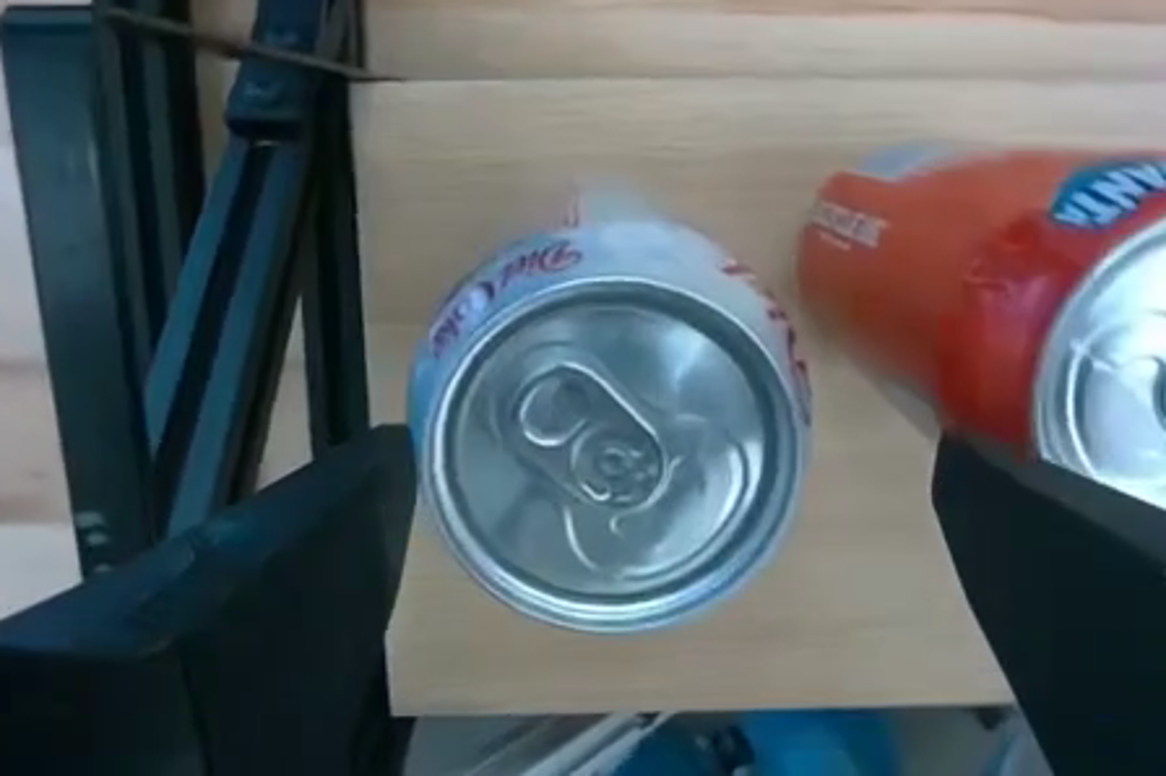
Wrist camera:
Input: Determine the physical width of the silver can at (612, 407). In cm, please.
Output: Probably around 5.9 cm.
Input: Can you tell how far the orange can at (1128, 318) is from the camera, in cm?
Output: I'd say 11.9 cm.
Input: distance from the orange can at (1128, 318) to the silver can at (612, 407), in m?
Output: It comes to 0.074 m.
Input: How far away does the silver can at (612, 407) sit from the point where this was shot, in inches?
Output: Roughly 4.7 in.
